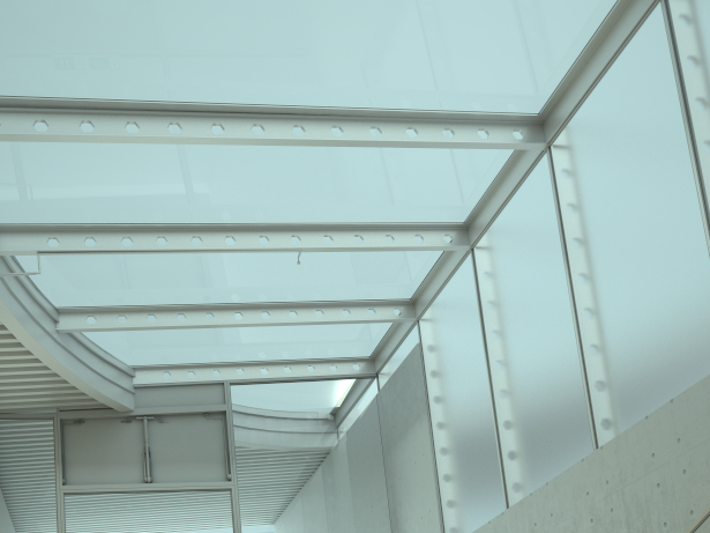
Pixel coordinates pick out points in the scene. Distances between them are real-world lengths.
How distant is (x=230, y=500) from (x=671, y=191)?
684 cm

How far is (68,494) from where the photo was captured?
11.1 metres

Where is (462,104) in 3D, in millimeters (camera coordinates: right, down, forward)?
(830, -1183, 8106)

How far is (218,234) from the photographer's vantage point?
9.21m

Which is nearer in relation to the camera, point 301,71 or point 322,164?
point 301,71

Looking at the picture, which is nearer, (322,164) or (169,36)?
(169,36)

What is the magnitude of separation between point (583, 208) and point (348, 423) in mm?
5504

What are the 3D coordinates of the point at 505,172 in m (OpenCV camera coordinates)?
(1.32, -0.78, 9.10)

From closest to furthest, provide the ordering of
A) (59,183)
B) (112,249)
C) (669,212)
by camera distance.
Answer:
(669,212) → (59,183) → (112,249)

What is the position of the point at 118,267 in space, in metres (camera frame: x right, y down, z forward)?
(-2.22, 0.04, 9.65)

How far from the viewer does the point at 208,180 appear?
852 cm

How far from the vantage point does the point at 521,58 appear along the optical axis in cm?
770

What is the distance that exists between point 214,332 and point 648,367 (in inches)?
233

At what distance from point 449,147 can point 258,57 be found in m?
1.73

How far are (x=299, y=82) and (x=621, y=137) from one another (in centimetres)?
230

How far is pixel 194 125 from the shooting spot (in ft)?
25.0

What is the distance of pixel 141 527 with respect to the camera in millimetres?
11082

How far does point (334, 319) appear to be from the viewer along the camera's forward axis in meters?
11.0

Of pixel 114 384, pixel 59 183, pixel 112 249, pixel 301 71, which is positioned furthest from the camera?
pixel 114 384

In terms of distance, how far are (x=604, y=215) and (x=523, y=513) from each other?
8.50 feet

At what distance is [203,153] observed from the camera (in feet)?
26.8

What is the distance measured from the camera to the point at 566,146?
8084mm

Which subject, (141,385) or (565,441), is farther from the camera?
(141,385)
